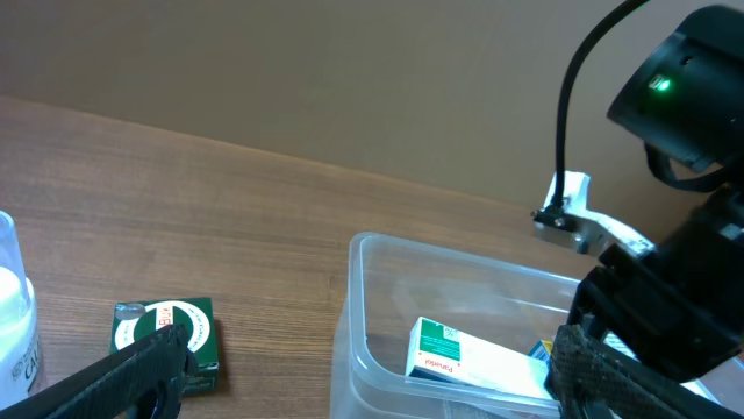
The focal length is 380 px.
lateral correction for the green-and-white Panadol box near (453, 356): right
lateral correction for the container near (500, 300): right
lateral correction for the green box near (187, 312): left
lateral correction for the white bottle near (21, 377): left
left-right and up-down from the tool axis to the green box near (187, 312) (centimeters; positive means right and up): -13.1, -11.0
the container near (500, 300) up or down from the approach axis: down
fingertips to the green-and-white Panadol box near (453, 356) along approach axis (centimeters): 14.7
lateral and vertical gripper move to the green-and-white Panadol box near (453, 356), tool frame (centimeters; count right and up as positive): 6.5, -16.4
